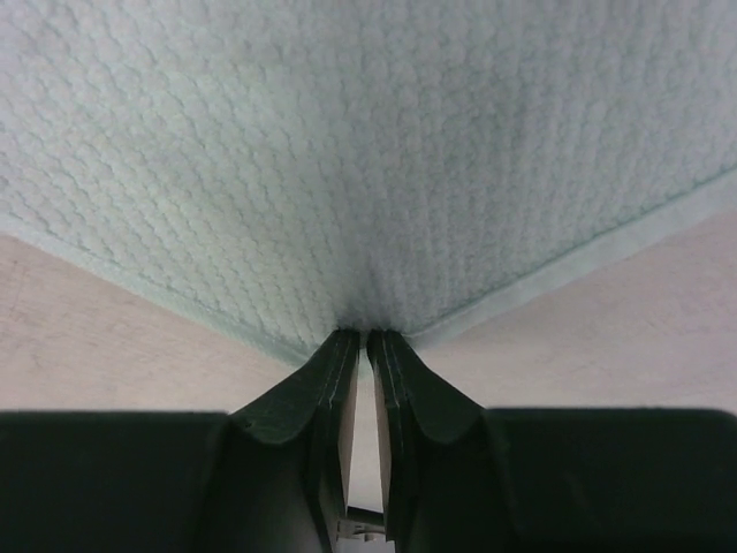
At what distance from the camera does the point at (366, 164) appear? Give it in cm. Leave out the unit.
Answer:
9
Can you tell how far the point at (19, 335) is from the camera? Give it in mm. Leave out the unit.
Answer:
147
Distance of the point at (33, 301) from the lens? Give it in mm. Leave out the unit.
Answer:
131
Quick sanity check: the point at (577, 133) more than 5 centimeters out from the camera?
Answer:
Yes.
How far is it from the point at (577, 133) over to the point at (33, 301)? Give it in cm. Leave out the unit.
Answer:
15
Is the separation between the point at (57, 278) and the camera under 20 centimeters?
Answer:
Yes.
